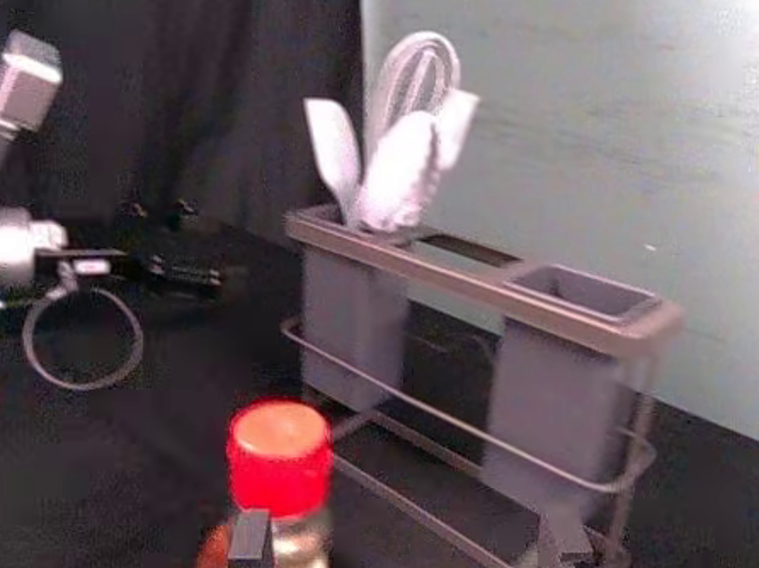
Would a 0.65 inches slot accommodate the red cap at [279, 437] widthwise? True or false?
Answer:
False.
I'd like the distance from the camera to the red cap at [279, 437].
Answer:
Approximately 8 inches.
